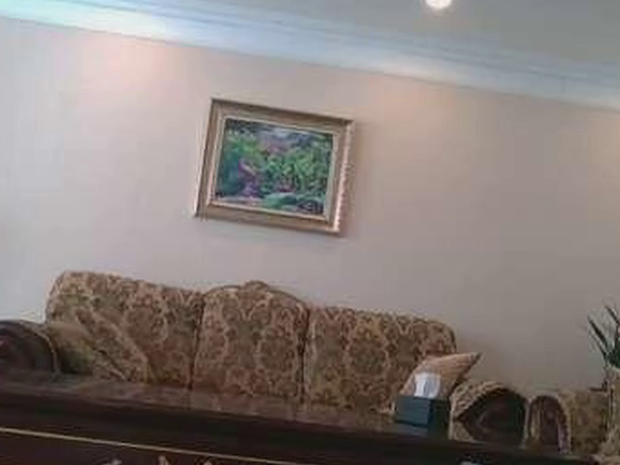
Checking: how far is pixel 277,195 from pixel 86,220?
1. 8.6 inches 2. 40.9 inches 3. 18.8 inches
2. 40.9 inches
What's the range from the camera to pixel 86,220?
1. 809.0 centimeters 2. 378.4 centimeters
2. 378.4 centimeters
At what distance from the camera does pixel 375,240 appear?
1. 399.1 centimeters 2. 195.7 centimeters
1. 399.1 centimeters
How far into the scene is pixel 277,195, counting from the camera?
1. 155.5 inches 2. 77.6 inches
1. 155.5 inches
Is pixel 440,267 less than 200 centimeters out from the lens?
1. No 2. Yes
1. No
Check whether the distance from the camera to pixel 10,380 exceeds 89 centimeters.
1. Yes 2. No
1. Yes
